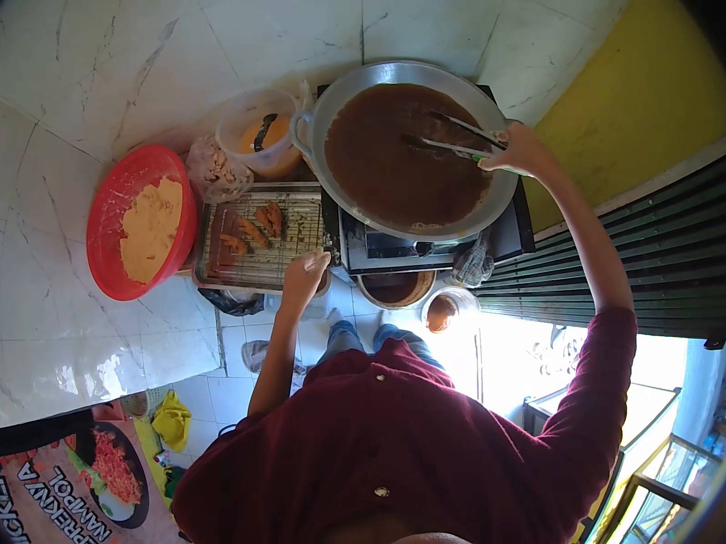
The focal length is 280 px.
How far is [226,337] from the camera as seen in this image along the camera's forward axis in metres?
1.368

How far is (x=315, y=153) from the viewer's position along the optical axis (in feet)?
1.597

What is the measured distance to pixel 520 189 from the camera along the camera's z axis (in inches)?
20.82

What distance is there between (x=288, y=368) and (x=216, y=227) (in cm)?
48.1

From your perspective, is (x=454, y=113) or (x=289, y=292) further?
(x=454, y=113)

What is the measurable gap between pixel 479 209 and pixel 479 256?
7.32 inches

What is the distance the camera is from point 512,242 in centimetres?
56.8

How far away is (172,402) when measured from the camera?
1285 mm

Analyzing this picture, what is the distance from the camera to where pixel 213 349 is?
127.3cm

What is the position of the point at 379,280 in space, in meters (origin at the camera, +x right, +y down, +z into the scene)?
(0.083, 0.042, 1.420)

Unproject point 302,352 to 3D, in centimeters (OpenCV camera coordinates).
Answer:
(-30.0, 40.5, 133.9)

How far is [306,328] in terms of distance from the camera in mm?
1362

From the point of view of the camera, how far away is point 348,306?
4.512ft

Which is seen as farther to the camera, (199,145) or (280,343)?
(199,145)

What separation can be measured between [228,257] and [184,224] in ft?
0.578

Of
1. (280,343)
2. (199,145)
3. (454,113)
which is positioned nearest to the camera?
(280,343)

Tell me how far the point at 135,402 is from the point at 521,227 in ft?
6.609

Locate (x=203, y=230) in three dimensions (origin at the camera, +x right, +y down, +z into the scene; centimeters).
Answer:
(-44.0, -11.4, 67.9)

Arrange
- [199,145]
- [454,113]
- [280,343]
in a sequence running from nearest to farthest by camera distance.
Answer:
[280,343], [454,113], [199,145]

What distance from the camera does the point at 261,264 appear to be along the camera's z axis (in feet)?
2.285

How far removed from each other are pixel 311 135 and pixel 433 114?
27.0cm

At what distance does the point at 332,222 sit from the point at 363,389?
1.141ft
